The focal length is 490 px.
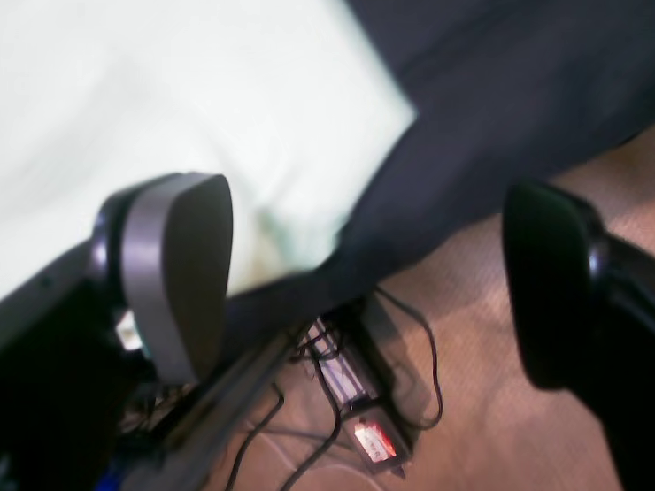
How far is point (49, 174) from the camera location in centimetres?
19.4

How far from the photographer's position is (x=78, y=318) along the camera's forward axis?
7.3cm

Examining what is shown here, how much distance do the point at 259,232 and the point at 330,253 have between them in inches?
1.06

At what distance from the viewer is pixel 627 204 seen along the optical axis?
77.9cm

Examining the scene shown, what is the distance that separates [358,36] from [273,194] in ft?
0.200

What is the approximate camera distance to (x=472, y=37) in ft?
0.515

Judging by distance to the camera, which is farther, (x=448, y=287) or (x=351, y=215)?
(x=448, y=287)

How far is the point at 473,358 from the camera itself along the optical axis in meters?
0.944

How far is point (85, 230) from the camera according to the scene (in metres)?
0.196

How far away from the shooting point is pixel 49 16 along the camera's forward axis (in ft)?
0.592

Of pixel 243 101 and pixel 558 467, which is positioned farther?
pixel 558 467

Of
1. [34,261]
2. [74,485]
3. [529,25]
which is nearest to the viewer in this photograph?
[74,485]

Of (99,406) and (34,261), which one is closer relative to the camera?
(99,406)

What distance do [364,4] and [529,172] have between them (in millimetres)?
79

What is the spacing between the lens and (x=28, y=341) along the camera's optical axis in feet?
0.212

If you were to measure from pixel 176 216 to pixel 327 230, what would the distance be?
9.9 cm

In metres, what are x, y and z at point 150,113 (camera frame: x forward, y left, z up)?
(0.180, 0.063, 0.048)

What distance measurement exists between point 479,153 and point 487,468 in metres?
1.006

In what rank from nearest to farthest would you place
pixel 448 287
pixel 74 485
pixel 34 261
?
1. pixel 74 485
2. pixel 34 261
3. pixel 448 287

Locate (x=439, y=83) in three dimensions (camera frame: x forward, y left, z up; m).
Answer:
(0.161, -0.038, 0.054)

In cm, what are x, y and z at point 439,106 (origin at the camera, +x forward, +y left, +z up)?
(16.3, -3.8, 4.7)

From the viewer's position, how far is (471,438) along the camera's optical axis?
0.982 meters

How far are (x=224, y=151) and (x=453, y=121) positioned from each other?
8.2 cm
